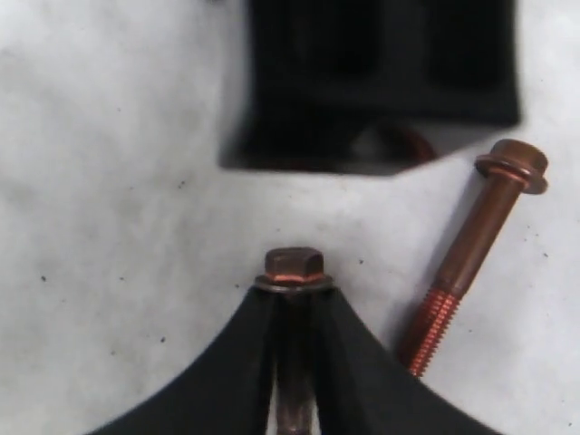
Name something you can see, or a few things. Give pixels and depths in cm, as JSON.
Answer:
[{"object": "copper bolt", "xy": [293, 268], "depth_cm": 10.8}]

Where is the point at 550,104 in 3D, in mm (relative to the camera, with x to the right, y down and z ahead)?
(78, -28, 136)

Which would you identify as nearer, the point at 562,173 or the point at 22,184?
the point at 22,184

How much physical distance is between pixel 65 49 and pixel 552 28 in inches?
5.44

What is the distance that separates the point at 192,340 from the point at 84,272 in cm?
3.1

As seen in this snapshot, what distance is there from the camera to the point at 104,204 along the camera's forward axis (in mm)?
111

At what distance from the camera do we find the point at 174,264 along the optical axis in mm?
114

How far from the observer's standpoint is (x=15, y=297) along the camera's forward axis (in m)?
0.107

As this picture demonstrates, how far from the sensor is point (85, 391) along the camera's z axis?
0.109 metres

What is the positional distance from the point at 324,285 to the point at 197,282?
0.108 ft

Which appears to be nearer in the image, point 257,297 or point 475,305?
point 257,297

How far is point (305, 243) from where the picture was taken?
0.121 meters

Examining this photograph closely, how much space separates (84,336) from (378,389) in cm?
7.4

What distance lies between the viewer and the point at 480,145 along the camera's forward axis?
0.132 meters

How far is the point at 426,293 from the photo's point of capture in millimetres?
127

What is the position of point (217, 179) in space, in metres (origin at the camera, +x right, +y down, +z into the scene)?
(-0.019, -0.005, 0.117)

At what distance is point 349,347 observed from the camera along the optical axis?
0.280 ft
